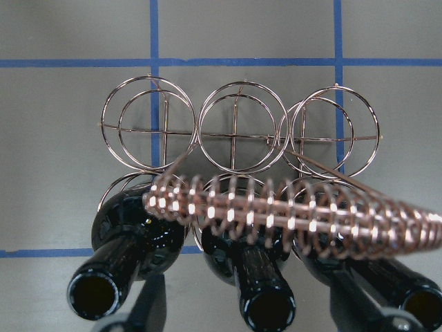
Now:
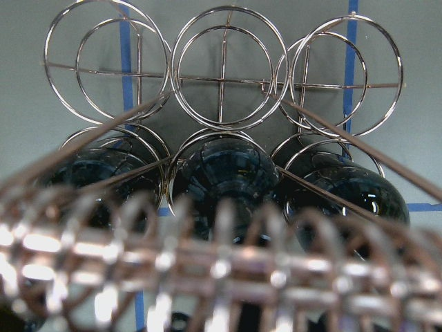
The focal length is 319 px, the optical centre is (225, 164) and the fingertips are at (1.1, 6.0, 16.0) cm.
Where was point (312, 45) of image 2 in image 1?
[307, 108]
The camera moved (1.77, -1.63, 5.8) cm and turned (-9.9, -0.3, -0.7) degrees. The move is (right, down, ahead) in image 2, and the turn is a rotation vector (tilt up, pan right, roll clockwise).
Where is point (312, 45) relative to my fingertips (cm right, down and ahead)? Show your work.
Same point in image 1: (307, 108)
Lens distortion: small
Corrected for the turn = (307, 108) rotated by (9.9, 0.3, 0.7) degrees = (314, 50)
Disparity in y = 50 - 45 = 5 px, too small to triangulate
Estimated depth ≈ 33.7 cm
Right of the camera = (x - centre x) × depth / focal length = (312 - 225) × 33.7 / 319 = 9.2 cm
Down from the camera = (y - centre y) × depth / focal length = (45 - 164) × 33.7 / 319 = -12.6 cm
From the fingertips = (right, down, depth) - fingertips = (9.2, -12.6, 33.7) - (1.1, 6.0, 16.0) = (8.1, -18.6, 17.7) cm
Would closing now pinch that exact spot? no
